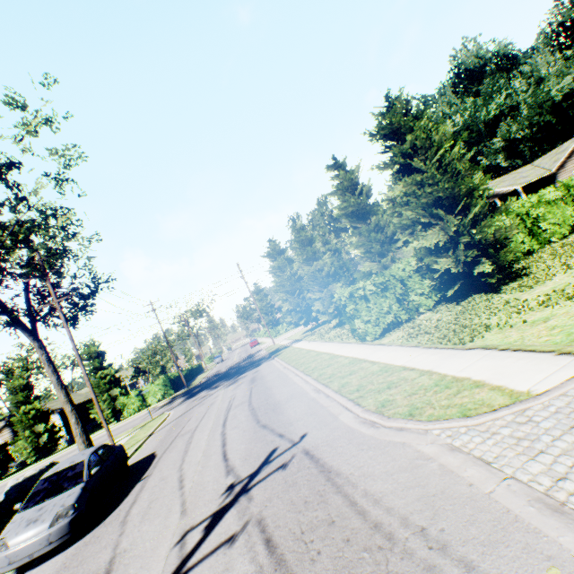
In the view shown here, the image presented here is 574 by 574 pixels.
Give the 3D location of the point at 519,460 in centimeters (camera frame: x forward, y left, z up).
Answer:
(351, -284, -212)

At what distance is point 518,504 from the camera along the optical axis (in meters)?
3.00

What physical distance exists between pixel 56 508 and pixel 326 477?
746 centimetres

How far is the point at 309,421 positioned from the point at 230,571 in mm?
4105

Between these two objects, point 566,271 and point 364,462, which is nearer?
point 364,462

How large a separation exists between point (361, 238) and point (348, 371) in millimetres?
14316

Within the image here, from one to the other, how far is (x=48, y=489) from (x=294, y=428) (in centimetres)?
735

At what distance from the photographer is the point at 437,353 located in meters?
7.99

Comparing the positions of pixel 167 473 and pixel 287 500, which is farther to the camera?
pixel 167 473

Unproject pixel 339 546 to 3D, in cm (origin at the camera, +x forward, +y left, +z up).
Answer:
(352, -64, -318)

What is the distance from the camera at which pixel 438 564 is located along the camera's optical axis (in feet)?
9.20

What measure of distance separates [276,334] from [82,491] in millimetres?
49404

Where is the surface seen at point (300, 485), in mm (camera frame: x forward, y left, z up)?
(5148, -233, -3564)

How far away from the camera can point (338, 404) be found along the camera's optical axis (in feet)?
26.6

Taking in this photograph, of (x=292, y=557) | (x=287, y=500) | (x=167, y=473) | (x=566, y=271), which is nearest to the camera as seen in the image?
(x=292, y=557)

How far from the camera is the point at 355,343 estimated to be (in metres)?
14.6

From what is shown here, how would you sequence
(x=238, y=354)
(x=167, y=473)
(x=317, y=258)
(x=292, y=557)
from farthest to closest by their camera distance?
1. (x=238, y=354)
2. (x=317, y=258)
3. (x=167, y=473)
4. (x=292, y=557)

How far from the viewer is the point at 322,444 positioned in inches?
247

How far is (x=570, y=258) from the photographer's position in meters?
11.5

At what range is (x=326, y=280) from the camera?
24672mm

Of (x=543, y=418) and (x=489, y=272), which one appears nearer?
(x=543, y=418)

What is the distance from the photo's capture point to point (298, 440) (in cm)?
699

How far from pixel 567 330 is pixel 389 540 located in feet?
19.3
